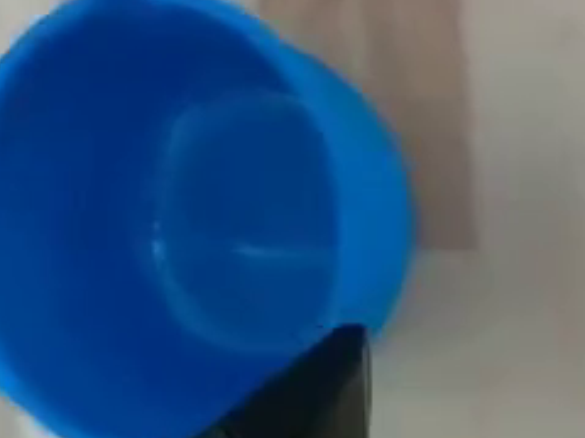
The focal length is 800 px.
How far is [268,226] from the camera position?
173 millimetres

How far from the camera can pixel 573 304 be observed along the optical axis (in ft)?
0.497

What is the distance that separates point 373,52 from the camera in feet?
0.556

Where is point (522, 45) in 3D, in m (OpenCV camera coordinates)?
(0.046, -0.035, 0.155)

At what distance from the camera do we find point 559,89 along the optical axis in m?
0.151

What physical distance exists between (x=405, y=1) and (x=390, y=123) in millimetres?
26

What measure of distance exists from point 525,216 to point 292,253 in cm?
5.0

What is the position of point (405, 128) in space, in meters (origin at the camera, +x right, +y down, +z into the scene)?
(0.024, -0.019, 0.167)

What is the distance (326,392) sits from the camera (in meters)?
0.082

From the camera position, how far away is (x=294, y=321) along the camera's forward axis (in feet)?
0.560

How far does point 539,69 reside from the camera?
15.3 centimetres

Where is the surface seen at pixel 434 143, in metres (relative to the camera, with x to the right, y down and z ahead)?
(0.030, -0.016, 0.164)

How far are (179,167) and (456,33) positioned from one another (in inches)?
2.60

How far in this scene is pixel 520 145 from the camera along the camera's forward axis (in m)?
0.155

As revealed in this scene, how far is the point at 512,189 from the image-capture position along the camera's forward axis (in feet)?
0.513
